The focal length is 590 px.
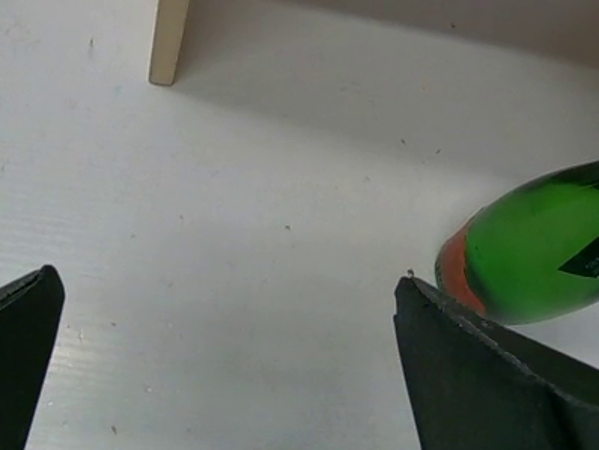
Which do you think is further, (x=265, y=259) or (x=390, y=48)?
(x=390, y=48)

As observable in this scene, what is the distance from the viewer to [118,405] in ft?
0.921

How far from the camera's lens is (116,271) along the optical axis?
30.3 centimetres

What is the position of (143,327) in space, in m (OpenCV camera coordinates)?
(-0.080, 0.053, 0.298)

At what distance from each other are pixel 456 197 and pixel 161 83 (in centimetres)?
20.0

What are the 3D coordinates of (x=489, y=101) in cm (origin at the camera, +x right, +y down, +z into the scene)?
(13.4, -8.7, 42.7)

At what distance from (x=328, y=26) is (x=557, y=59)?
0.186 meters

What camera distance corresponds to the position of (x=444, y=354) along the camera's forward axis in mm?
116

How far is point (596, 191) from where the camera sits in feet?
0.841

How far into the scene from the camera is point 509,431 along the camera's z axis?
8.8 cm

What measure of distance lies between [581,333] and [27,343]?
349 mm

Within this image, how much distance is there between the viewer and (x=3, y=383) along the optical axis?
0.112 metres

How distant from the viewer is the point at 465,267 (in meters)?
0.322

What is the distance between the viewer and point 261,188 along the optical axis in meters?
0.347

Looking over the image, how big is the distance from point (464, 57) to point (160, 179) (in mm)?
243

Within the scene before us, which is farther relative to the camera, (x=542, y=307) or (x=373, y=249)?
(x=373, y=249)

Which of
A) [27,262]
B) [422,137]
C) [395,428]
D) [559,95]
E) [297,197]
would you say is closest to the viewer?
[27,262]
